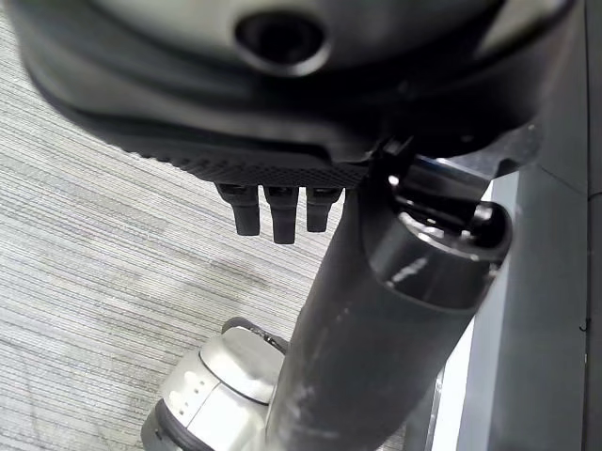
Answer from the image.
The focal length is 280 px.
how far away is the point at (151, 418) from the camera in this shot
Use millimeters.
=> ~244 mm.
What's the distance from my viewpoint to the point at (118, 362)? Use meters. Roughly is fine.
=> ~0.48 m.
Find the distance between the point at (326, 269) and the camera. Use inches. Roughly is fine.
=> ~3 in.
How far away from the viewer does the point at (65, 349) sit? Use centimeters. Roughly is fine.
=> ~46 cm.
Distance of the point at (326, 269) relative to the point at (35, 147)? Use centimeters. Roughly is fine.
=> ~69 cm.
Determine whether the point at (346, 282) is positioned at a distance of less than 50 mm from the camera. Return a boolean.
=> False
